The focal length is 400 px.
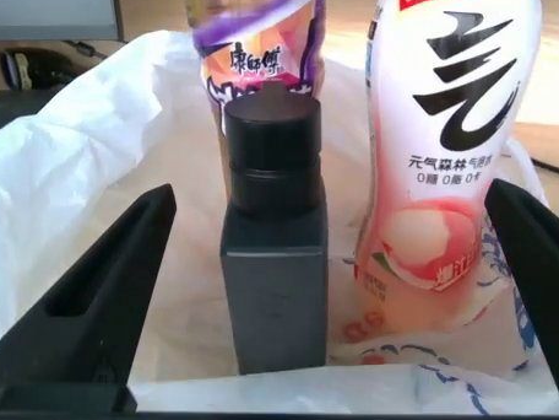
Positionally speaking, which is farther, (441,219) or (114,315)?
(441,219)

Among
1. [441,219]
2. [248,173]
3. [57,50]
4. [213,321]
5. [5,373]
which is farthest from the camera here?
[57,50]

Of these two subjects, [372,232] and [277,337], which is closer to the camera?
[277,337]

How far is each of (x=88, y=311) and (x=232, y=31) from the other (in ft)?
0.38

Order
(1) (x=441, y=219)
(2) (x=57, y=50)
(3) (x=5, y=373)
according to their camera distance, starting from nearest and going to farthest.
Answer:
(3) (x=5, y=373)
(1) (x=441, y=219)
(2) (x=57, y=50)

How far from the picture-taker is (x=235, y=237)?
0.384ft

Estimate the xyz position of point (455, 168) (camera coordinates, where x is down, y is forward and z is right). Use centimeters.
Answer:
(-1.5, 14.1, 6.4)

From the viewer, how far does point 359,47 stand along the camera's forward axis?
46.2 cm

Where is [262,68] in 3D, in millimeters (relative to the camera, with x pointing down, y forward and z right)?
(-56, 158, -6)

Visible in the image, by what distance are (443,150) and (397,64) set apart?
0.111 feet

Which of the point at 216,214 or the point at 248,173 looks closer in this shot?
the point at 248,173

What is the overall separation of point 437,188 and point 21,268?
0.504 ft

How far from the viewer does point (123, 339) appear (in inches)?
3.42

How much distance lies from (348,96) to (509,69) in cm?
13.8

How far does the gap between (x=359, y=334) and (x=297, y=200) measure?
0.11 metres

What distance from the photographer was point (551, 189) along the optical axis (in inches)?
12.58

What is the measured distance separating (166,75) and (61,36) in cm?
32.8

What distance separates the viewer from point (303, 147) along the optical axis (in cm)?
11.1

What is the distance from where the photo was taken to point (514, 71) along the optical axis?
0.12 metres

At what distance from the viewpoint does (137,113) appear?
19.6 cm

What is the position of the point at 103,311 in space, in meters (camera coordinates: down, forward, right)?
(0.020, 0.079, -0.034)

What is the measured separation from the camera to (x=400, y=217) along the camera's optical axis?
16.3cm

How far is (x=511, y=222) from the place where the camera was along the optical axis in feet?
0.36
